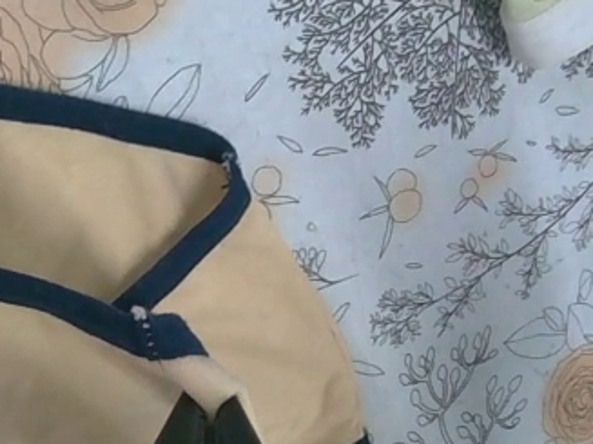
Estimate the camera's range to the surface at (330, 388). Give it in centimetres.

It's roughly 21.2 centimetres from the lens.

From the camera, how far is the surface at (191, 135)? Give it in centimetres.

It's about 19.0 centimetres away.

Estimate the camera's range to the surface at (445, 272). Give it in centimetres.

Approximately 23.3 centimetres.

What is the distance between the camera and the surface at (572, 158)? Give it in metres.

The surface at (572, 158) sits about 0.252 metres away.

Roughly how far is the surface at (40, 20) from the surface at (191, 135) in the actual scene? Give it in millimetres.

My estimate is 42 millimetres.

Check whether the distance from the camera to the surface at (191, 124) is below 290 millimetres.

Yep

